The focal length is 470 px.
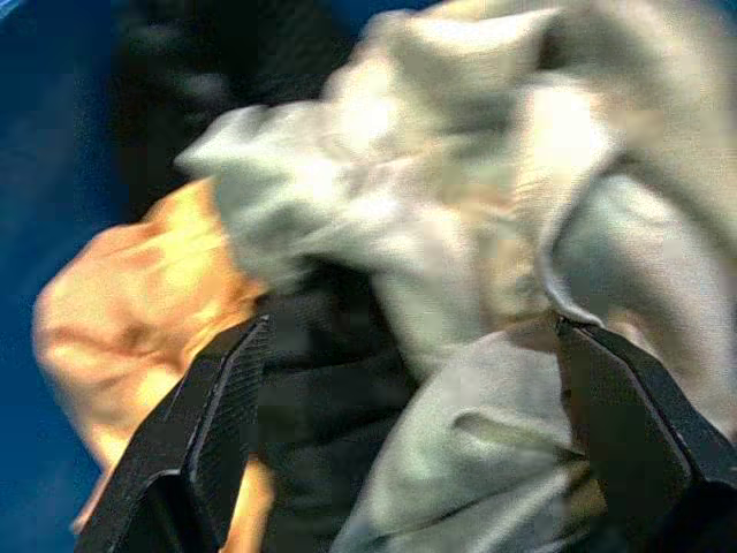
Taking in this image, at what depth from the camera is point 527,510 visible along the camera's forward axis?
0.336 ft

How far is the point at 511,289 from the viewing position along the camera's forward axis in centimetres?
10.7

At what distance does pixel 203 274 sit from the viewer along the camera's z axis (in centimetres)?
15.9

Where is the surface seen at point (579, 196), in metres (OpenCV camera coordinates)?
(0.043, -0.015, 0.092)

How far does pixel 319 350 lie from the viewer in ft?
0.445

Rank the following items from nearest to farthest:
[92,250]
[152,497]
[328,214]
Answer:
[152,497], [328,214], [92,250]

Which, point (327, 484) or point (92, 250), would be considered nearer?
point (327, 484)

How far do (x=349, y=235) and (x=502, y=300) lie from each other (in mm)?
41

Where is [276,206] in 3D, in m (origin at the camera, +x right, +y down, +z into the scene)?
(-0.026, -0.018, 0.131)

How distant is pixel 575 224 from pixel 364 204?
0.168ft

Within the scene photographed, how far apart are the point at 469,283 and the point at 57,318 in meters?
0.144

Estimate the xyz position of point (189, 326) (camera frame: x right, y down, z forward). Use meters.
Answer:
(-0.061, 0.020, 0.157)

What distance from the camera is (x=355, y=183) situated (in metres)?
0.124

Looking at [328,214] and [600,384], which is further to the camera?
[328,214]

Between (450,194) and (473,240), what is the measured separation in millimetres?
14

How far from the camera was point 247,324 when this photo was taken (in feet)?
0.347

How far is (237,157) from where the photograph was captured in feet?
0.411

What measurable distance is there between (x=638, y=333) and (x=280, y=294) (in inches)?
3.74

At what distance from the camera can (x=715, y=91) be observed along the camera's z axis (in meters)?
0.098

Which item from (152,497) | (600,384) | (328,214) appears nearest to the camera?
(152,497)

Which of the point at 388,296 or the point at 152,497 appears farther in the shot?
the point at 388,296

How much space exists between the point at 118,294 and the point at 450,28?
0.136 meters

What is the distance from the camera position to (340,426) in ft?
0.411
